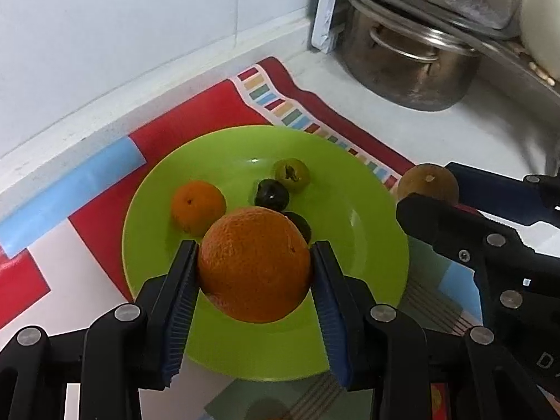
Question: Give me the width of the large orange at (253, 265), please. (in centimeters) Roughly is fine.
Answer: Best guess: 3 cm.

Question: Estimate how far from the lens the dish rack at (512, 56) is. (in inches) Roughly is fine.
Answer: Approximately 11 in.

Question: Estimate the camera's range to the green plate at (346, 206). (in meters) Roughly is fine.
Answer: I'd say 0.28 m.

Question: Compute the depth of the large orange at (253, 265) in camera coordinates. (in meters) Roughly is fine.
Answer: About 0.09 m.

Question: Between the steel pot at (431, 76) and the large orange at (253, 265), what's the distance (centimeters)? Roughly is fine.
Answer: Around 35 cm, point to point.

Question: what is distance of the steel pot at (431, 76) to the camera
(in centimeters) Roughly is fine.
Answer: About 35 cm from the camera.

